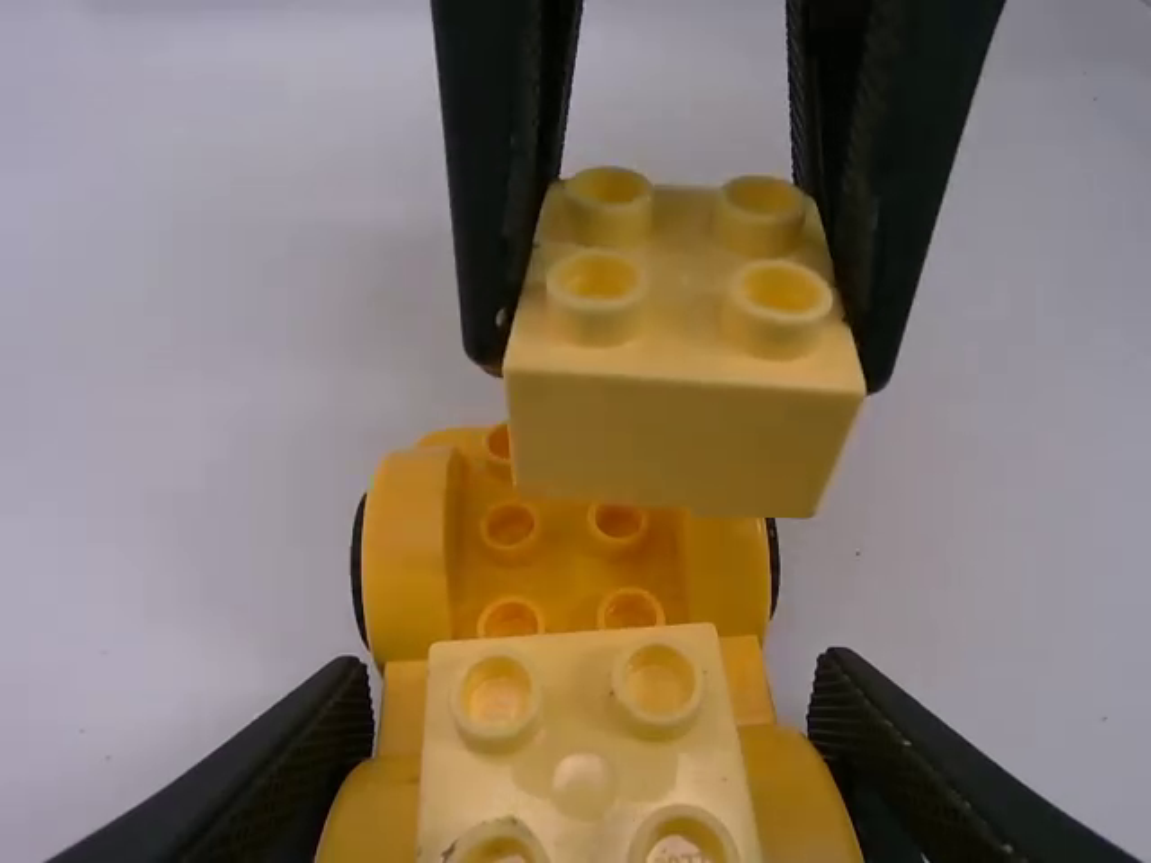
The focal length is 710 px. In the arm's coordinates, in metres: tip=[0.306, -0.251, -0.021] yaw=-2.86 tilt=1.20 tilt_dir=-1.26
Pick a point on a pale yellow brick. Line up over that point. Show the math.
Pale yellow brick: pixel (581, 777)
Where the gripper would land: (594, 693)
Gap right in the image ≈ -0.001 m
Gap up in the image ≈ -0.016 m
Image right, in the arm's axes = (cos(yaw), sin(yaw)) = (cos(-2.86), sin(-2.86)) = (-0.961, -0.278)
Image up, in the arm's axes = (-sin(yaw), cos(yaw)) = (0.278, -0.961)
Move = gap right × image right + gap up × image up = -0.001 × (-0.961, -0.278) + (-0.016) × (0.278, -0.961) = (-0.003, 0.016) m
Goal = tip + move = (0.306, -0.251) + (-0.003, 0.016) = (0.303, -0.235) m
Distance to move = √((-0.003)² + 0.016²) = 0.016 m
Lined up to begin with (within 0.02 m)? 0.016 < 0.02, so yes
